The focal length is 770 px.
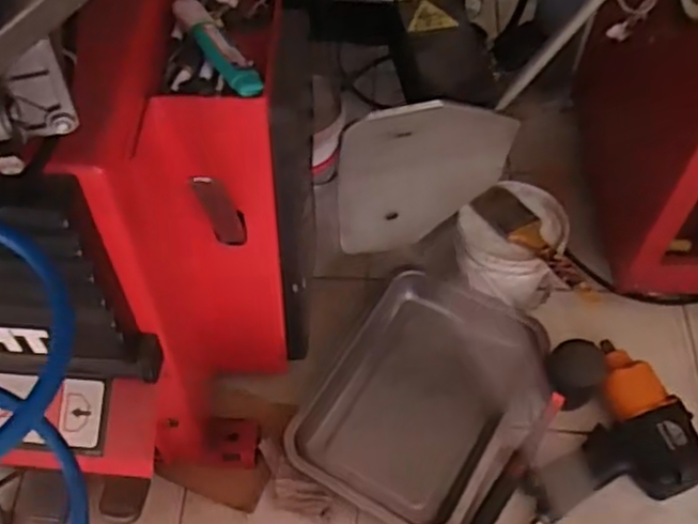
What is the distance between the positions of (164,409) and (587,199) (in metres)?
0.665

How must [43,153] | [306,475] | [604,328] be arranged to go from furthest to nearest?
[604,328] > [306,475] > [43,153]

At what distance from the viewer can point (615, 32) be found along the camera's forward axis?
3.088 feet

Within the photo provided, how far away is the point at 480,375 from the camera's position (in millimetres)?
1030

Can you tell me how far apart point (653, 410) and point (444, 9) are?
1.619 feet

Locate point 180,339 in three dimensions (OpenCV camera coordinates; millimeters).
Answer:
(-175, 80, 779)

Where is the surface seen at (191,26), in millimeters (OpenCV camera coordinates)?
(-119, -178, 575)

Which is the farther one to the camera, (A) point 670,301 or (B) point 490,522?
(A) point 670,301

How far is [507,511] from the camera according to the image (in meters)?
0.870

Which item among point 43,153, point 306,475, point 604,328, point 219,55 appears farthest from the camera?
point 604,328

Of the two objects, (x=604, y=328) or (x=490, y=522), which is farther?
(x=604, y=328)

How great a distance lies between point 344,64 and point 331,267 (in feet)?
1.449

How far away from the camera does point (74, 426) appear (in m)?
0.657

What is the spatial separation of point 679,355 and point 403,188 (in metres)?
0.456

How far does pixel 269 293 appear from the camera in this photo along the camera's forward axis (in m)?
0.794

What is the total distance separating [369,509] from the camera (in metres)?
0.858

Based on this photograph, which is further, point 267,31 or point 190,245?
point 190,245

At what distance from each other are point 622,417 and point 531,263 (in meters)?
0.199

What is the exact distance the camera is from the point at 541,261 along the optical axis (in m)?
0.928

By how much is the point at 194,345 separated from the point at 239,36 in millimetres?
333

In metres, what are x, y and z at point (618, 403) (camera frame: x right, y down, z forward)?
(0.303, 0.162, 0.911)

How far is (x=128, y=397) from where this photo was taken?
2.164ft

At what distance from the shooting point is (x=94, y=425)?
0.662m
